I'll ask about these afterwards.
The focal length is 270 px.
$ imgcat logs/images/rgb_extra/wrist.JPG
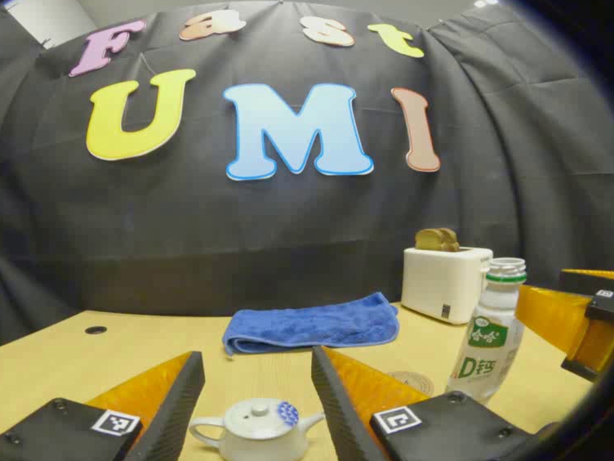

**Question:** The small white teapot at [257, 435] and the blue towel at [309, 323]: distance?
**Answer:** About 39 cm.

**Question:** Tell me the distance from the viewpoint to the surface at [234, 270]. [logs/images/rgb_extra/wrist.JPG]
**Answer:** The surface at [234, 270] sits about 70 cm away.

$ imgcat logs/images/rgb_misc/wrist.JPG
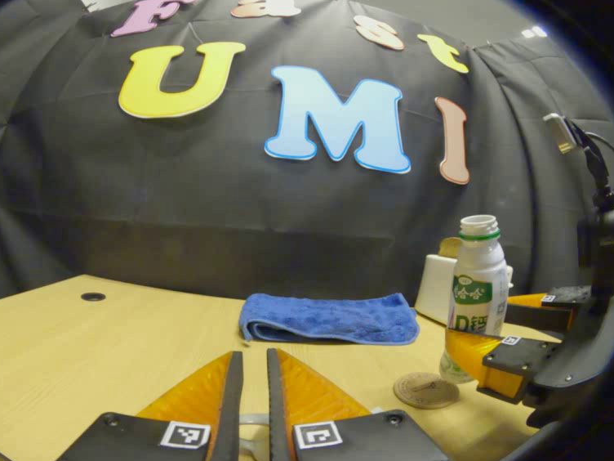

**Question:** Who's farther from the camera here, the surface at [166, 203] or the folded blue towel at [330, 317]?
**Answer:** That's the surface at [166, 203].

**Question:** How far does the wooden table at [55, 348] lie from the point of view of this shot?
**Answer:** Looks like 21 cm.

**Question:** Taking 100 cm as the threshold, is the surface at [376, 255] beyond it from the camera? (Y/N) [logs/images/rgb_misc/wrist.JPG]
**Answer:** N

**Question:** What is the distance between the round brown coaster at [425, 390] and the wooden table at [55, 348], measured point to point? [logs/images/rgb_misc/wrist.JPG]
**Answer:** Around 53 cm, point to point.

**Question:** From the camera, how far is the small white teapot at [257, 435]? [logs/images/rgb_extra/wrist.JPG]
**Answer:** Somewhere near 15 cm.

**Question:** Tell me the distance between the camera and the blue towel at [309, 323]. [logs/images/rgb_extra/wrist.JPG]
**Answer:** 54 cm.

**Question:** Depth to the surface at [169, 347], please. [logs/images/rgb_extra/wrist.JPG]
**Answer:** It's about 45 cm away.

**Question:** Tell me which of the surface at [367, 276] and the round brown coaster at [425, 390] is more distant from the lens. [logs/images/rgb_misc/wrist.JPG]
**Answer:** The farther one is the surface at [367, 276].

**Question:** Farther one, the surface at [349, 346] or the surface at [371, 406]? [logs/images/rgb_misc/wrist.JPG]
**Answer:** The surface at [349, 346] is the more distant one.

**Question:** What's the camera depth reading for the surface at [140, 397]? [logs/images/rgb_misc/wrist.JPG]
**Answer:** It's roughly 19 cm from the lens.

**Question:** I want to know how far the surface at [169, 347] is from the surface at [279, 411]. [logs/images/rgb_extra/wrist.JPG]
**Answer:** Somewhere around 39 cm.

